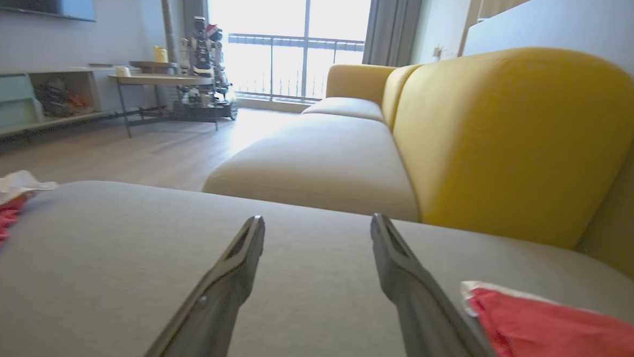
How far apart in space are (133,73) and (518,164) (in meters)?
2.794

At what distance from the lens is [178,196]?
0.470 meters

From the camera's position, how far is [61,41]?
1988 mm

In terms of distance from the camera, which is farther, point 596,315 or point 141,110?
point 141,110

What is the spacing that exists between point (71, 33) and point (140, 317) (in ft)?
9.503

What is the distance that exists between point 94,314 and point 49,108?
248.8cm

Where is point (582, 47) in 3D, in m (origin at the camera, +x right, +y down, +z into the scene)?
(0.634, -0.312, 0.613)

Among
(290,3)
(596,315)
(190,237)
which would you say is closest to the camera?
(596,315)

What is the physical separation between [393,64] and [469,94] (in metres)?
3.077

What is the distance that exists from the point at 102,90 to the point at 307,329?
264.8 centimetres

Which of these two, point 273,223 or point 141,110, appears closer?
point 273,223

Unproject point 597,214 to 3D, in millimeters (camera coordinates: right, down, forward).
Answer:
(513, 66, 475)

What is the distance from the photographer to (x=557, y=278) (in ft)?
1.145

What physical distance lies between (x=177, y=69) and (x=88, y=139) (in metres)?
1.215

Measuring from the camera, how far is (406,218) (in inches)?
24.47

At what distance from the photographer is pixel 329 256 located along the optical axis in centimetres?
34.2

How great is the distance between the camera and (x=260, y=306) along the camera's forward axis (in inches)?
10.38

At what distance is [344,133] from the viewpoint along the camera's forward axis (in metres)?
1.137

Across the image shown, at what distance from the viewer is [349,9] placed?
3.311 metres

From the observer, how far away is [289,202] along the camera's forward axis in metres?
0.668

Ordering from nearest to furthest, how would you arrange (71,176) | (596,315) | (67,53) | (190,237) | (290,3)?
(596,315) → (190,237) → (71,176) → (67,53) → (290,3)

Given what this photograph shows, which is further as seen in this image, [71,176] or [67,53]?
[67,53]

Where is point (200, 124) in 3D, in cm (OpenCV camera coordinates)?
(-115.6, -53.2, 263.8)
